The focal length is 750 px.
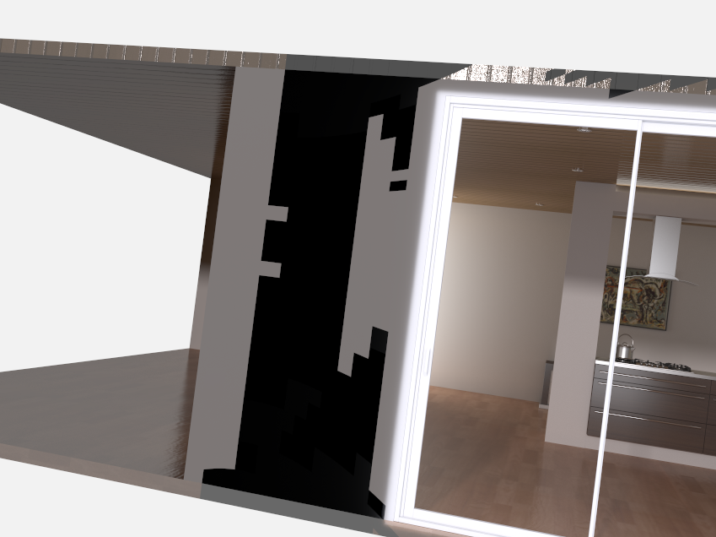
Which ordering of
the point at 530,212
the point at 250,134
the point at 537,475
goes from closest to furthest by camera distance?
the point at 250,134 < the point at 537,475 < the point at 530,212

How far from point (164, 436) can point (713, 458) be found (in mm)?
5176

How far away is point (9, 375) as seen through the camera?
7.81 metres

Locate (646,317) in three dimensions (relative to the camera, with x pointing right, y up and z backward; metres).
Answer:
(3.97, -0.67, -10.15)

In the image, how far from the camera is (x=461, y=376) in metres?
10.8

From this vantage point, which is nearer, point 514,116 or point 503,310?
point 514,116

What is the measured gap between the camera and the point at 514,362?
10599mm

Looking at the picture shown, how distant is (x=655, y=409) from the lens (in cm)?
728

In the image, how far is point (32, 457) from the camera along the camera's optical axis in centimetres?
517

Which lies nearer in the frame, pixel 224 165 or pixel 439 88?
pixel 439 88

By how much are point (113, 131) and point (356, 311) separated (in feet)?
16.1

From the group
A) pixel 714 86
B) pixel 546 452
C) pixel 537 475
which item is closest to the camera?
pixel 714 86

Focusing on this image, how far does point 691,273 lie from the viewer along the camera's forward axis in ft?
32.9

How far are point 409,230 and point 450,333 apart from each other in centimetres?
648

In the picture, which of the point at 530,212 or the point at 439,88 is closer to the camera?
the point at 439,88

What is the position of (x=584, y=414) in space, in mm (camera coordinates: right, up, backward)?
(2310, -1490, -7530)

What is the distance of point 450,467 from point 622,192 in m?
3.42

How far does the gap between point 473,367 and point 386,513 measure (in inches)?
252

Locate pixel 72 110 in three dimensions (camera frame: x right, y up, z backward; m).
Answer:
(-2.75, 1.53, -7.34)

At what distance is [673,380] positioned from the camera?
7.25 meters

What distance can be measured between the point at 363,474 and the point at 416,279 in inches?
48.8

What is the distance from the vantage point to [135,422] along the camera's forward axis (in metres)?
6.34

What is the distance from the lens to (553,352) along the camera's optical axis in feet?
34.3
